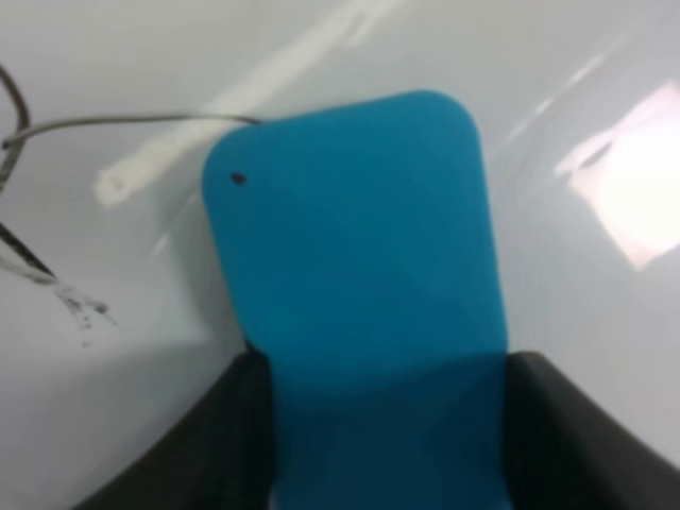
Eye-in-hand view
Operator: What distance is the surface at (413, 164) from the camera at?
Robot: About 11.5 centimeters.
Operator: What distance is the surface at (410, 460) from the camera at?
Robot: About 12.1 centimeters.
Operator: What distance is the surface at (134, 369) from the camera at?
Robot: About 13.1 centimeters.
Operator: What distance is the surface at (461, 463) from the camera at?
Robot: About 12.0 centimeters.
Operator: What distance is the surface at (236, 493) from the camera at?
Robot: About 9.6 centimeters.
Operator: What distance is the surface at (370, 495) from the camera at?
Robot: About 12.2 centimeters.
Operator: I'd like the distance from the camera to the surface at (413, 410).
Robot: About 11.9 centimeters.
